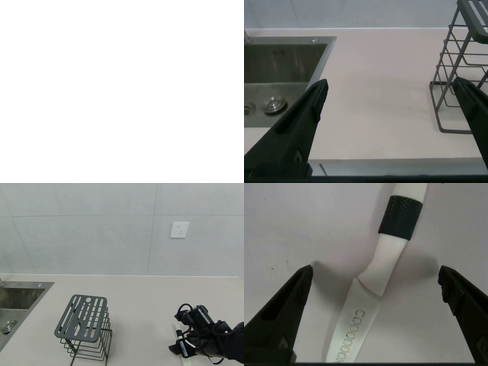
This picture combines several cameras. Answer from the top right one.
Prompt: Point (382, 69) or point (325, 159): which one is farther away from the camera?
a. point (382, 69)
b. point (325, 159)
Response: a

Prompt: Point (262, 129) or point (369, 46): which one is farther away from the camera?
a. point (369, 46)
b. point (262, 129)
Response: a

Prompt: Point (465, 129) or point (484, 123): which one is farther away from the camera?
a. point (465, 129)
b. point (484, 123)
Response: a

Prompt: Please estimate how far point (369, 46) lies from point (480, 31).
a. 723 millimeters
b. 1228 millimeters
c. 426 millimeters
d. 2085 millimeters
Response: c

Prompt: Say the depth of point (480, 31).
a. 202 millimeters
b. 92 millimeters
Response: a

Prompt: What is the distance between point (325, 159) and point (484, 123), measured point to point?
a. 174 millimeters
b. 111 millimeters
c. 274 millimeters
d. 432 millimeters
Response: c

